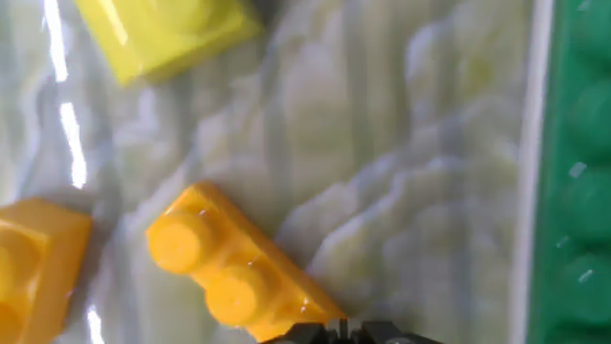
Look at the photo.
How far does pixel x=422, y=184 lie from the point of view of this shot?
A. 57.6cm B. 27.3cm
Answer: B
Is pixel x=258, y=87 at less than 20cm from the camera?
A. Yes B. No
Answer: B
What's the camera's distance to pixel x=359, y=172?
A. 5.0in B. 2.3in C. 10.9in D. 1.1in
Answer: C
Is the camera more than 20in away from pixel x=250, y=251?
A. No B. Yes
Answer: A
